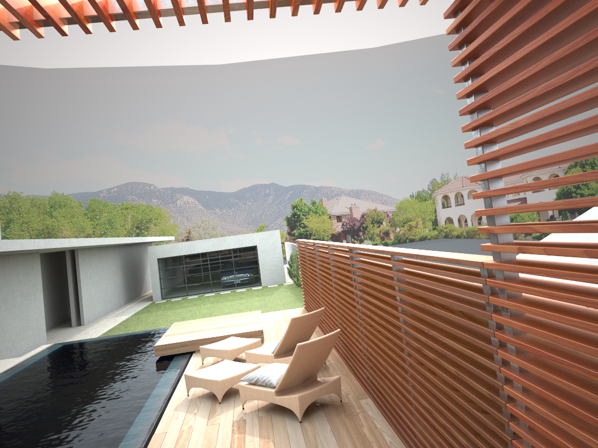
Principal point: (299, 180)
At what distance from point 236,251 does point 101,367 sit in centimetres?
1761

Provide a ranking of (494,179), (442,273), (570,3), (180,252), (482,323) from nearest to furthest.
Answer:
(570,3)
(494,179)
(482,323)
(442,273)
(180,252)

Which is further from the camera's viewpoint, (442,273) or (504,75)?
(442,273)

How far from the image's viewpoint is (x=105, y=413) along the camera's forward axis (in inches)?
261

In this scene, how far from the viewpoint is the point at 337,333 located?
5.85 metres

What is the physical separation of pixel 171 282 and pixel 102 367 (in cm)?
1745

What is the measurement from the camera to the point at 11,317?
46.8 ft

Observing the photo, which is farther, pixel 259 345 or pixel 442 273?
pixel 259 345

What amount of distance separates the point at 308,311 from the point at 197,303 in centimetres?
1176

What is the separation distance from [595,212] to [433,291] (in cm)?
1275

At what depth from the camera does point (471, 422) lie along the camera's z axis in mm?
2956

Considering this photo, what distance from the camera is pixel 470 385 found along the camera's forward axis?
3.05 meters

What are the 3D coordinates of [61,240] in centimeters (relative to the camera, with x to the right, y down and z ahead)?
(-671, 169, 1455)

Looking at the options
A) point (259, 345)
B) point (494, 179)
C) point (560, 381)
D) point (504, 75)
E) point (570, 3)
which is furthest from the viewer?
point (259, 345)

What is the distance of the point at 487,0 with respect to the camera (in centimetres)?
228

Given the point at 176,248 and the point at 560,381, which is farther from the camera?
the point at 176,248

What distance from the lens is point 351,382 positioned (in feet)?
21.5

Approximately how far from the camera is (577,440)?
203cm

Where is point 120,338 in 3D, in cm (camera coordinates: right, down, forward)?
(-423, 373, 1224)

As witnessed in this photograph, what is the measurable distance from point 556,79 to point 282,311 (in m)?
11.8

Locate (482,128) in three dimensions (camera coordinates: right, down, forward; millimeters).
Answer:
(889, -253, 2505)

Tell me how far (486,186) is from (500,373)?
951 mm

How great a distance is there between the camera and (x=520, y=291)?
2.23 m
